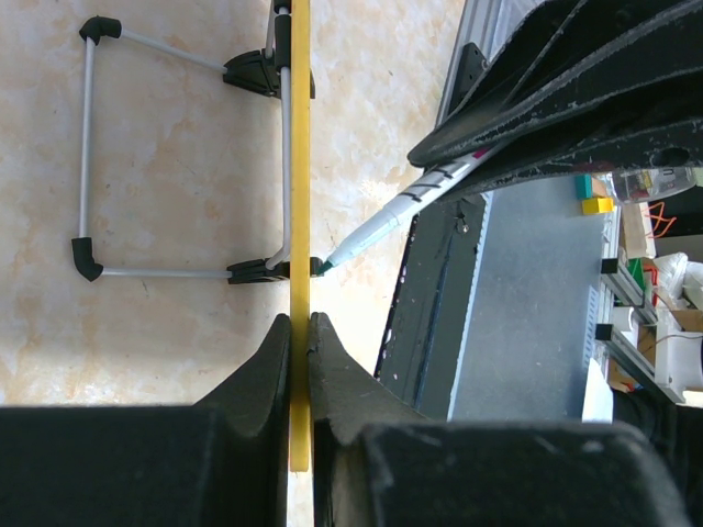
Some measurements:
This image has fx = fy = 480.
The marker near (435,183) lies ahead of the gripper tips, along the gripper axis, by 2.2 inches.
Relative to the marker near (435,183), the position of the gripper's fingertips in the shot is lower.
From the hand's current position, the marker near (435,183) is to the right.
